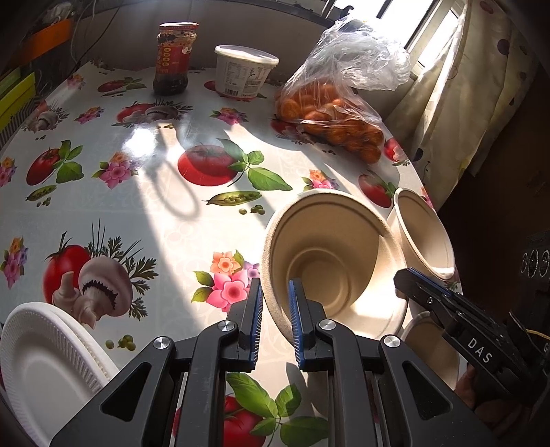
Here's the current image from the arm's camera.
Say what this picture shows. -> A black robotic gripper is holding a beige bowl above a table covered with a cloth printed with vegetables and flowers.
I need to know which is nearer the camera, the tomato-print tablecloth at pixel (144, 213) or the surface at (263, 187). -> tomato-print tablecloth at pixel (144, 213)
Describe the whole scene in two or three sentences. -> Sunlight falls across a table covered with a white cloth printed with tomatoes, mushrooms and flowers. A black gripper reaches in from the bottom, with a tilted beige bowl at its jaws and more round dishes nearby. At the back of the table are a jar, a white tub and a clear plastic bag of orange items, with a curtain hanging at the right.
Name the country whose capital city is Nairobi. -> Nairobi is the capital of Kenya.
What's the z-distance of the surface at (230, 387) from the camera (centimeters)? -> 11.9
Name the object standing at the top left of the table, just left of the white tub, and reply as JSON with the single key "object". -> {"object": "glass jar with dark contents"}
